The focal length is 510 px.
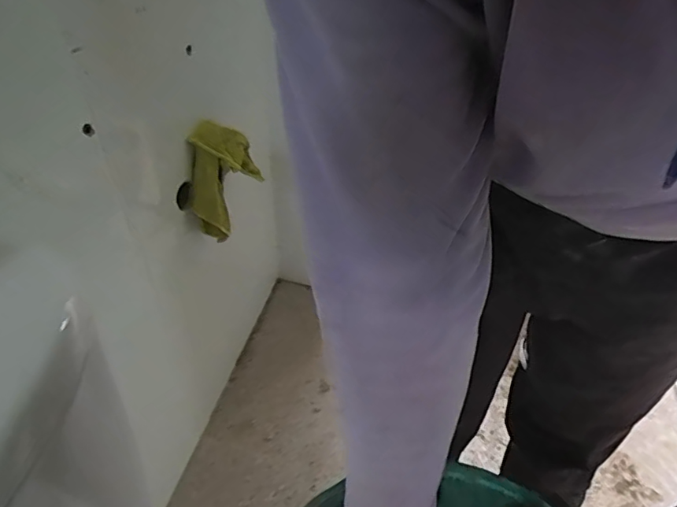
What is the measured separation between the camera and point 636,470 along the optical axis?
102.6cm

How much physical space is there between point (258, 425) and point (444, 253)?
88.5cm

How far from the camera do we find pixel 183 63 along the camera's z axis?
73.0cm

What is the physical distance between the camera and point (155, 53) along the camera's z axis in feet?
2.195

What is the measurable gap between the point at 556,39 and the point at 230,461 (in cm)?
98.4

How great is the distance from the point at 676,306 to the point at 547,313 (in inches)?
4.38

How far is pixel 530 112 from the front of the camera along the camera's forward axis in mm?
215

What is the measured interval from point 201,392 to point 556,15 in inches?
43.28

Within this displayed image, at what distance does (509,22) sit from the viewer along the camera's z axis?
189mm

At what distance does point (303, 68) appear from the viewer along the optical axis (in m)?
0.223

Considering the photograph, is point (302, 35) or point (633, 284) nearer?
point (302, 35)

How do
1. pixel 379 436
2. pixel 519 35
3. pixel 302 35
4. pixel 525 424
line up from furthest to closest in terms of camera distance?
pixel 525 424 > pixel 379 436 > pixel 302 35 > pixel 519 35

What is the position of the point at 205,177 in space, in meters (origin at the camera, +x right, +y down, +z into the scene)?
(-0.201, -0.114, 0.765)

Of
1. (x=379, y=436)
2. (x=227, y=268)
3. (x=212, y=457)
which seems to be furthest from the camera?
(x=227, y=268)

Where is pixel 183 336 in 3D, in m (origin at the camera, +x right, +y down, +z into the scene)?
(-0.323, 0.172, 1.057)

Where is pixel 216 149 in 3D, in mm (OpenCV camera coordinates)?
(-182, -154, 755)

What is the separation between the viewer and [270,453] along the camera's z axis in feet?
3.326

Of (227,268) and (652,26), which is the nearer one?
(652,26)

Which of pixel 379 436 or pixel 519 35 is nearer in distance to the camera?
pixel 519 35

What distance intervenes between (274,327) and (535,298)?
2.576ft

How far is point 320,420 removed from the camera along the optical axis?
1.075m

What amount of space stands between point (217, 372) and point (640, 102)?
110.7cm

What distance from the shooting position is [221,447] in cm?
100.7
